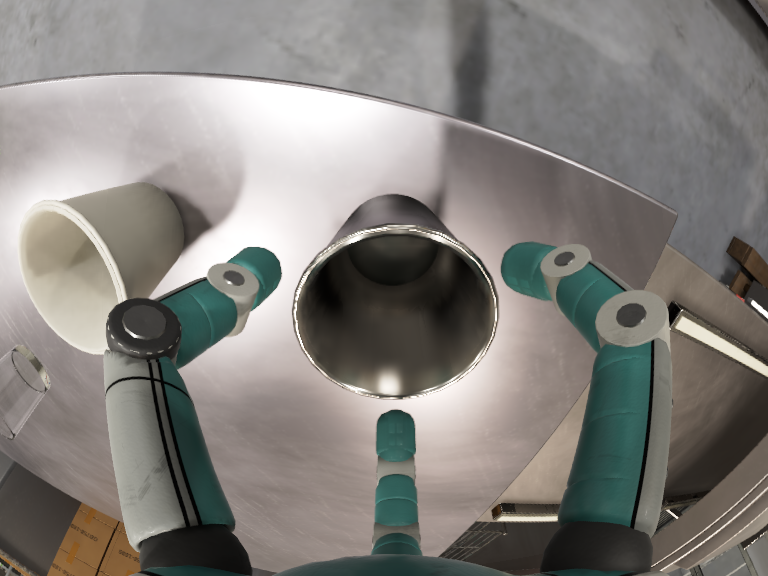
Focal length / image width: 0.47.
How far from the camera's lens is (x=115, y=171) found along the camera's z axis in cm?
19.2

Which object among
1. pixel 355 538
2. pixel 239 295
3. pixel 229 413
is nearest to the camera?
pixel 239 295

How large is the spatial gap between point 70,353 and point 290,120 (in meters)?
0.34

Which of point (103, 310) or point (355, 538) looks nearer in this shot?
point (103, 310)

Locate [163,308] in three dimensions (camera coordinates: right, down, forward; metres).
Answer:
(-0.051, 0.005, 0.072)

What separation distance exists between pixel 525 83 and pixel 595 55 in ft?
0.95

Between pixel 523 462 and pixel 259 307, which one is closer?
pixel 259 307

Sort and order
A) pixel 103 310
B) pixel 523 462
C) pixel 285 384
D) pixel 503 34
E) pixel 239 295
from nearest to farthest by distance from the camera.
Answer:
pixel 239 295 → pixel 103 310 → pixel 285 384 → pixel 523 462 → pixel 503 34

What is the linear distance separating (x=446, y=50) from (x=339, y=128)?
94.5 cm

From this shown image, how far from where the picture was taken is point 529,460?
0.33 m

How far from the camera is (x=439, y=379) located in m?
0.16

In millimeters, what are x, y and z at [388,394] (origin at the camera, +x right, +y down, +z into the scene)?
(2, 48, 157)

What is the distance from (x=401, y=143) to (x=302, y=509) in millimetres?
420

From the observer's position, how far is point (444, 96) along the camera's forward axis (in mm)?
950

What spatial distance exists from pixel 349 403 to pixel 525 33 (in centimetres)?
112.6

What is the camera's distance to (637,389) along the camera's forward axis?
0.170 feet

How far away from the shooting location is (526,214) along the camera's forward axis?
0.21 meters

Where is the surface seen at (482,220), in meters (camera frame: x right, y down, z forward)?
(0.060, -0.041, 0.211)

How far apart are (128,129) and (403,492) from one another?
0.26 meters

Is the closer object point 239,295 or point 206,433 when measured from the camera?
point 239,295

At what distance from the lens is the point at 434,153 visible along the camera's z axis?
0.19 metres

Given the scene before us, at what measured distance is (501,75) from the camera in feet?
2.99

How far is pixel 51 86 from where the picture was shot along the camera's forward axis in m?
0.15
